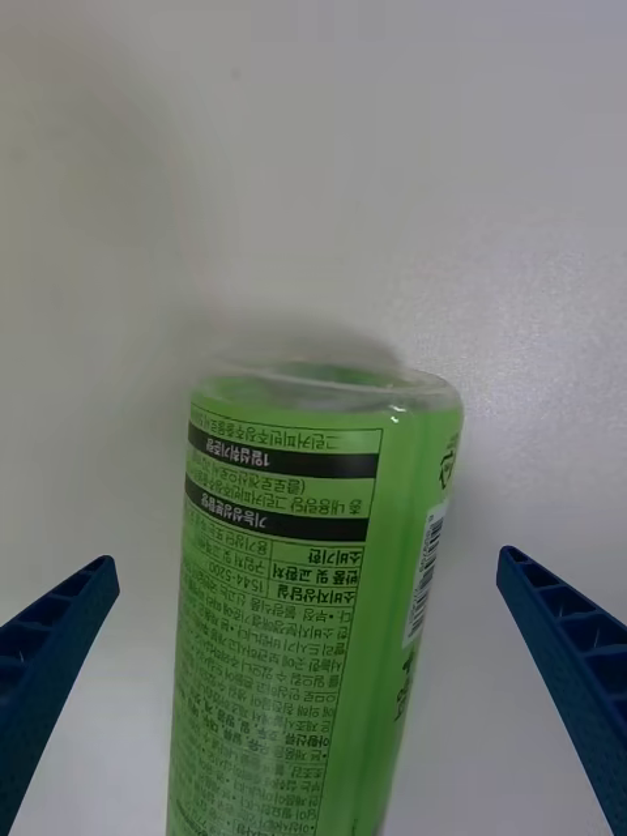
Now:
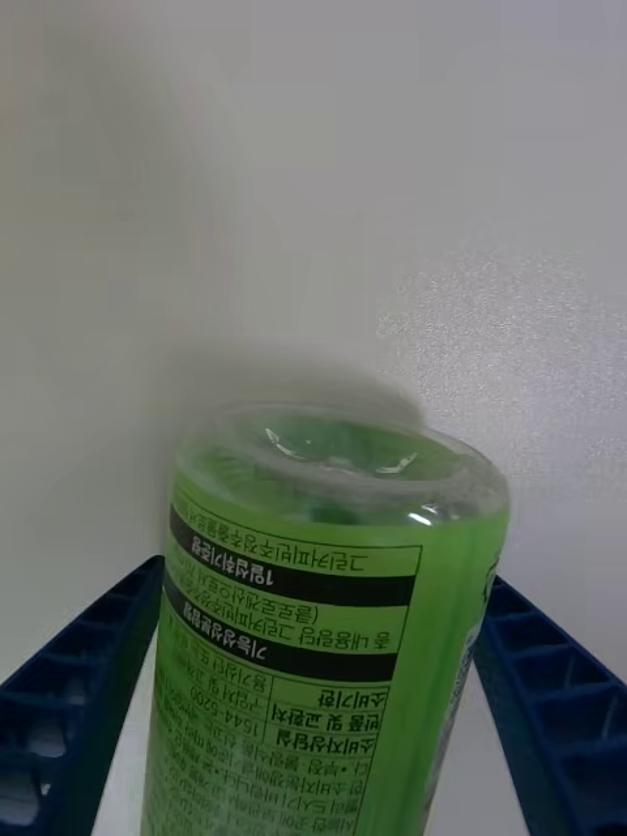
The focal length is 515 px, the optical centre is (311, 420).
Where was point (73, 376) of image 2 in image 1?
[105, 340]
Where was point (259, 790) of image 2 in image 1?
[265, 639]
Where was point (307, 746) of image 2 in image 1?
[301, 597]
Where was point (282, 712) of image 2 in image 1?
[281, 570]
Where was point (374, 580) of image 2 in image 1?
[346, 456]
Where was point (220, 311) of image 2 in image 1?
[225, 279]
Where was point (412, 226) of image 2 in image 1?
[383, 199]
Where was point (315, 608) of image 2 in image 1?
[302, 481]
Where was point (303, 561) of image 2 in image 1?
[291, 443]
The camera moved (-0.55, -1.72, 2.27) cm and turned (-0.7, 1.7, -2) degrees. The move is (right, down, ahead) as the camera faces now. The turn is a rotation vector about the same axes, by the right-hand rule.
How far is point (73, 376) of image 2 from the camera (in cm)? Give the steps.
Same point in image 1: (105, 340)
Lens distortion: small
Without the rotation = (105, 340) rotated by (0.7, -1.7, 2) degrees = (90, 325)
Shift in y = 325 - 376 = -51 px
Pixels from centre = 325 - 420 = -95 px
Depth = (focal length × move down - pixels from centre × move ahead) / shift = (515 × (-1.72) - (-95) × 2.27) / (-51) = (-885.8 - (-215.65)) / (-51) = -670.15 / (-51) = 13.1 cm
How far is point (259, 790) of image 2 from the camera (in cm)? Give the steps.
Same point in image 1: (265, 639)
Lens distortion: small
Without the rotation = (265, 639) rotated by (0.7, -1.7, 2) degrees = (242, 630)
Shift in y = 630 - 790 = -160 px
Pixels from centre = 630 - 420 = 210 px
Depth = (focal length × move down - pixels from centre × move ahead) / shift = (515 × (-1.72) - 210 × 2.27) / (-160) = (-885.8 - 476.7) / (-160) = -1362.5 / (-160) = 8.5 cm
